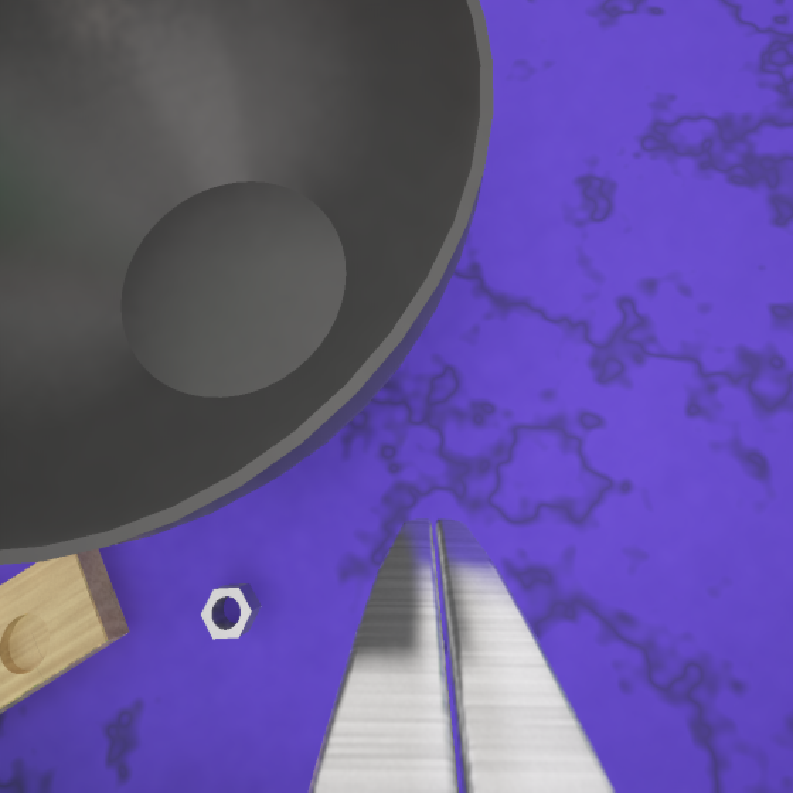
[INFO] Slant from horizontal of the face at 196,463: 53 deg
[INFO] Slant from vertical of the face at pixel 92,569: 0 deg
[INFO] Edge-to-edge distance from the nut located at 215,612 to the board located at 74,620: 3 centimeters
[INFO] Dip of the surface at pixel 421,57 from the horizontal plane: 67 deg
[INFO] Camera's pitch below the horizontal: 75 deg
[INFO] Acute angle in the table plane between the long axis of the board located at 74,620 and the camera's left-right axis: 32 deg
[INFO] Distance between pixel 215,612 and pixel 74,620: 5 centimeters
